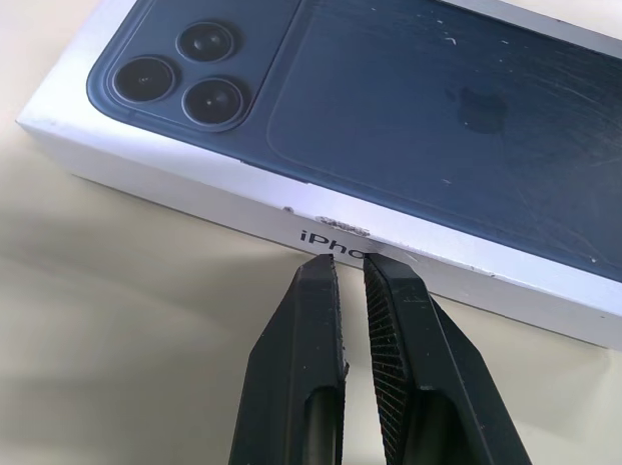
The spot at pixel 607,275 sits 93 mm from the camera.
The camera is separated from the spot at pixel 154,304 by 106 mm.
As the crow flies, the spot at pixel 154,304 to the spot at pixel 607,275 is 114 mm.
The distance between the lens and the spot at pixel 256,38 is 108 mm.
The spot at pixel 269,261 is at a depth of 111 mm.
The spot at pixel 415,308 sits 69 mm from the camera.
